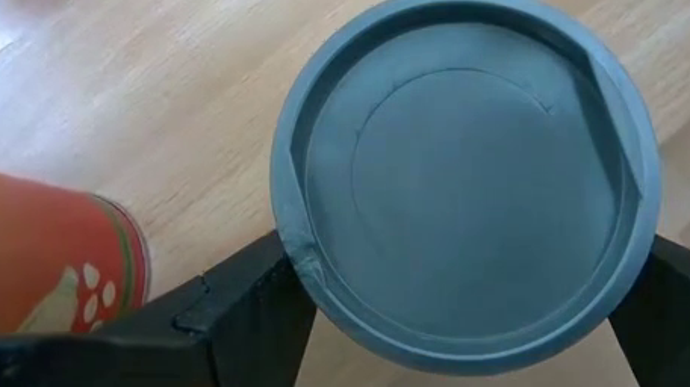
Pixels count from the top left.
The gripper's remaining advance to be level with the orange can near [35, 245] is 9 millimetres.
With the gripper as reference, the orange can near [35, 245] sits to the left.
